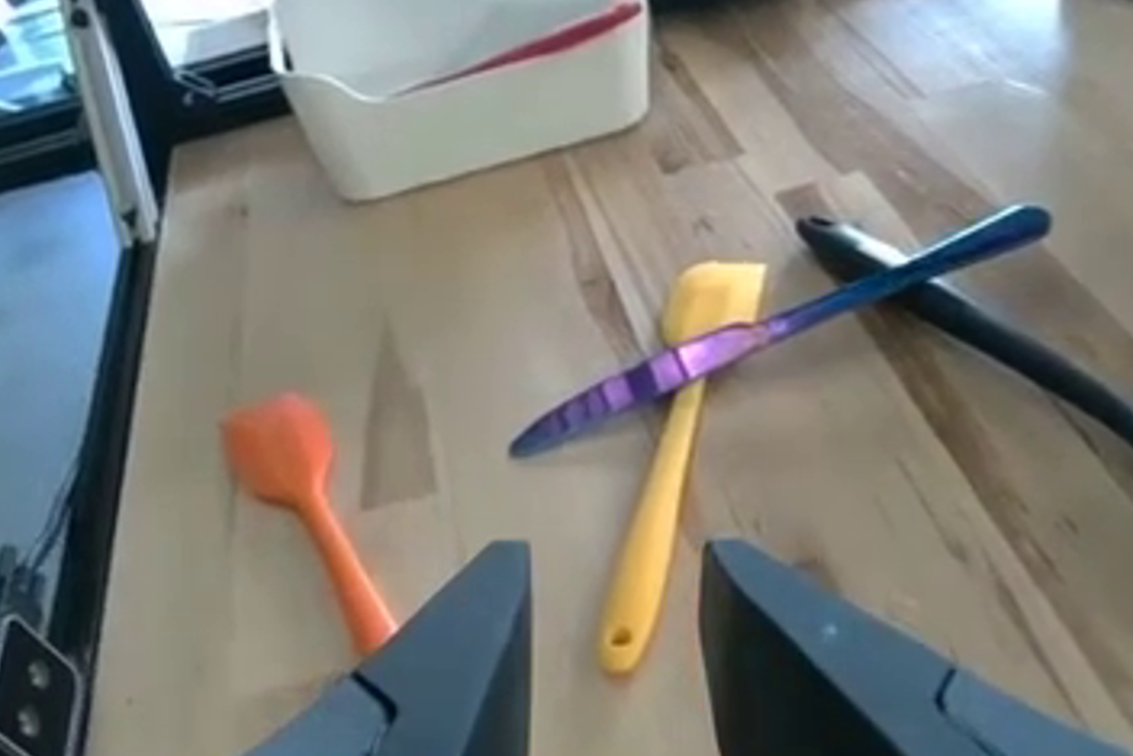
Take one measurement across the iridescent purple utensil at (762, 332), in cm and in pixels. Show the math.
Real size ~ 22.5 cm
Endpoints: (516, 438), (1043, 213)
Size in pixels = sqrt((1043 - 516)**2 + (438 - 213)**2) = 573 px
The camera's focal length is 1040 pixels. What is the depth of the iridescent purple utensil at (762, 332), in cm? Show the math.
Depth = focal length * real size / size in pixels = 1040 * 22.5 / 573 = 40.8 cm
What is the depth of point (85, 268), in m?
2.170
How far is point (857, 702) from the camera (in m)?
0.069
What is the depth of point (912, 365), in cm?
40.3
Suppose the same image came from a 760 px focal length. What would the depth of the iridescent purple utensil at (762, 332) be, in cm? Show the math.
Depth = focal length * real size / size in pixels = 760 * 22.5 / 573 = 29.8 cm
